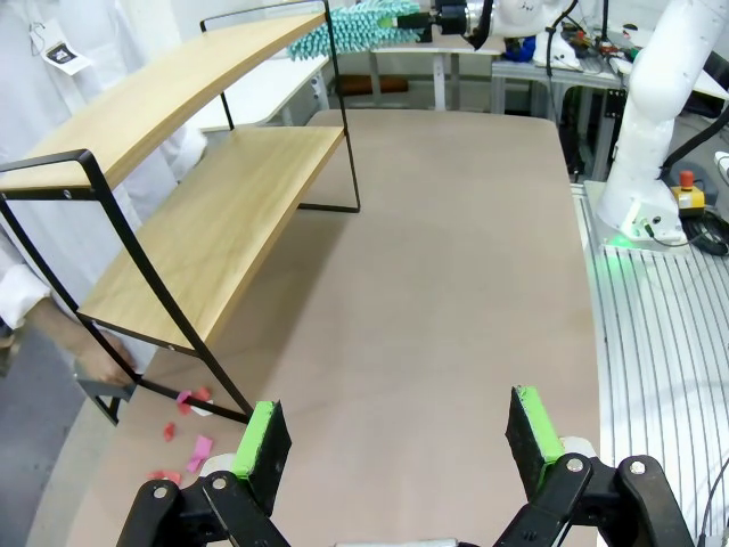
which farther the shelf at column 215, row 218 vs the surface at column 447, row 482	The shelf at column 215, row 218.
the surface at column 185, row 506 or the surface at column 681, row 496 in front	The surface at column 185, row 506.
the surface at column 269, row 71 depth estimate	1389 mm.
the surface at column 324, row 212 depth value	722 mm.
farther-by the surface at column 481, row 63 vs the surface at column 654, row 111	2198 mm.
